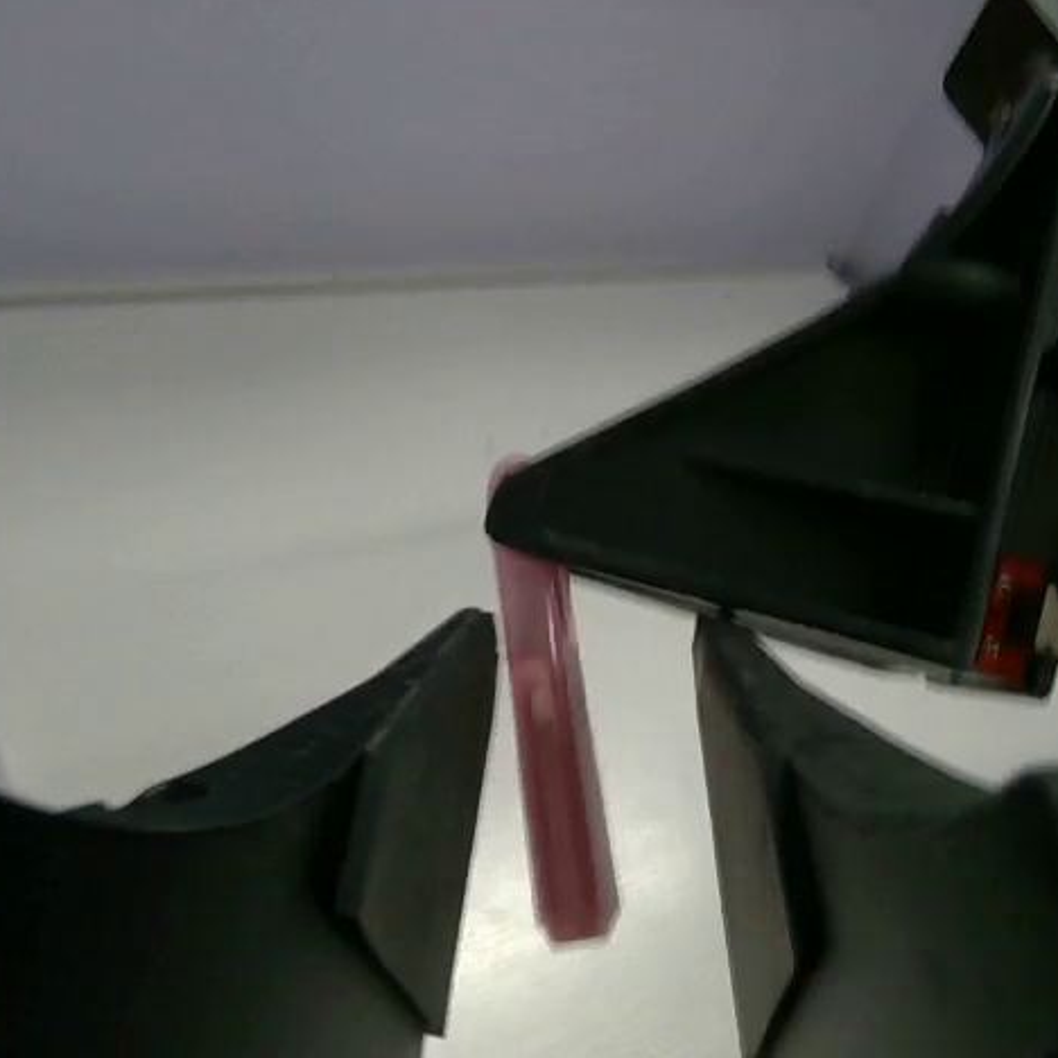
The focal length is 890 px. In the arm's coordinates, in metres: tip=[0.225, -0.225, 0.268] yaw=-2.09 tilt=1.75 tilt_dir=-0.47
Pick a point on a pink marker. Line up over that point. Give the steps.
Pink marker: at (573, 876)
Going straight down, the gripper lands at: (593, 624)
Offset right in the picture: about 0.003 m
Offset up in the picture: about -0.032 m
Picture right, in the arm's axes = (cos(yaw), sin(yaw)) = (cos(-2.09), sin(-2.09)) = (-0.496, -0.868)
Picture up, in the arm's axes = (-sin(yaw), cos(yaw)) = (0.868, -0.496)
Move = offset right * picture right + offset up * picture up = 0.003 * (-0.496, -0.868) + (-0.032) * (0.868, -0.496) = (-0.029, 0.013) m
Goal = tip + move = (0.225, -0.225) + (-0.029, 0.013) = (0.196, -0.212) m
Length of the move = sqrt((-0.029)^2 + 0.013^2) = 0.032 m
Lined up to begin with (within 0.02 m)? 0.032 >= 0.02, so no
